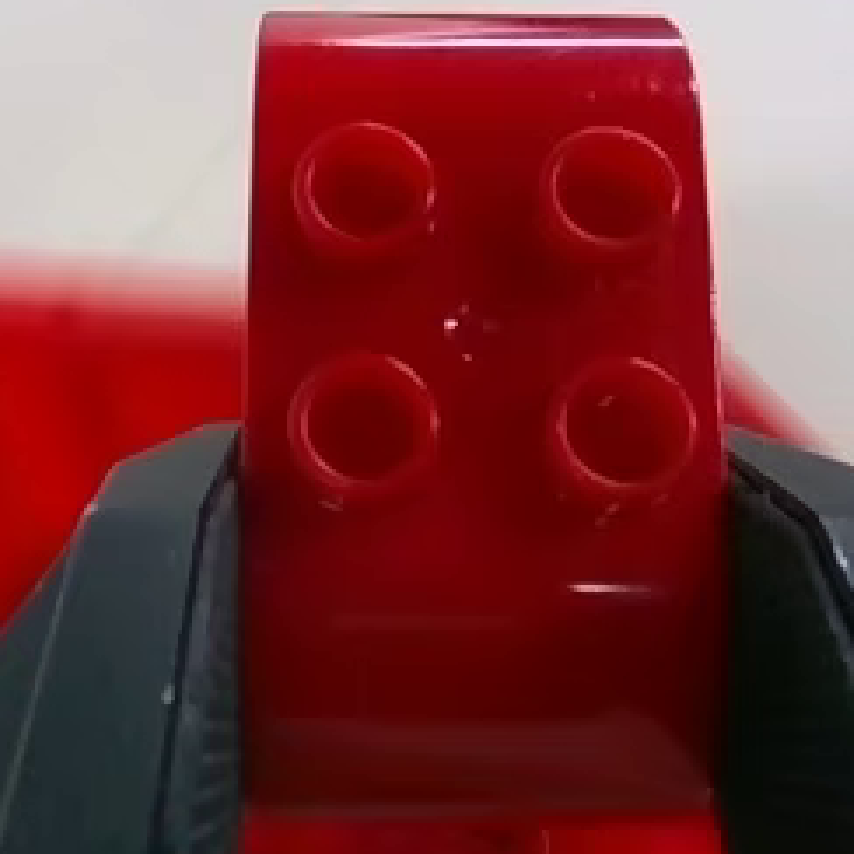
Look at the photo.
Question: Give an estimate of the overall length of the red studded block at (481, 418). Report lengths in centimeters. No need to be exact. Number only.
Answer: 5

Question: How much is the width of the red studded block at (481, 418), in centimeters? No need to be exact. Number only.
Answer: 3

